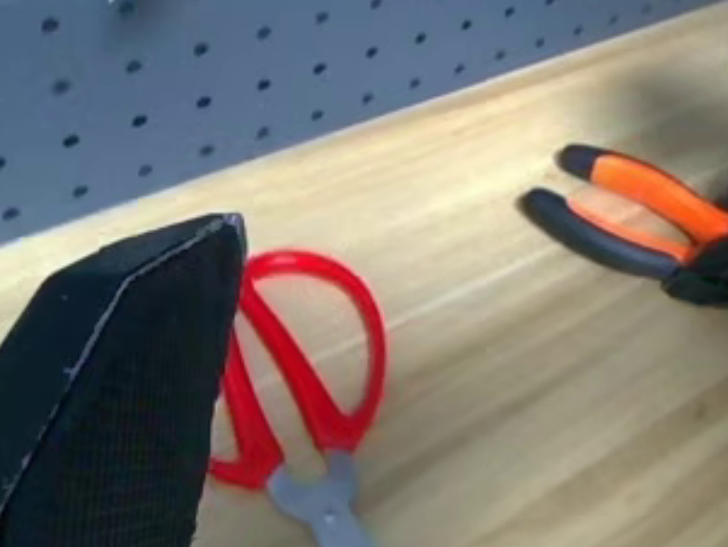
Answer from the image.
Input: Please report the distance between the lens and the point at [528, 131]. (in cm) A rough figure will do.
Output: The distance between the lens and the point at [528, 131] is 42 cm.
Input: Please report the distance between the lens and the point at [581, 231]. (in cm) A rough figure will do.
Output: The distance between the lens and the point at [581, 231] is 37 cm.
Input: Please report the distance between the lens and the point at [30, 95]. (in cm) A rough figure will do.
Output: The distance between the lens and the point at [30, 95] is 33 cm.
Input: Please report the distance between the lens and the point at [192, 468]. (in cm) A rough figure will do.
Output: The distance between the lens and the point at [192, 468] is 9 cm.
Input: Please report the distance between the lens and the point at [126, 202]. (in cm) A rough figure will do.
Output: The distance between the lens and the point at [126, 202] is 38 cm.
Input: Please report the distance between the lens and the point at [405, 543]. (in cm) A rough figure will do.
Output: The distance between the lens and the point at [405, 543] is 30 cm.
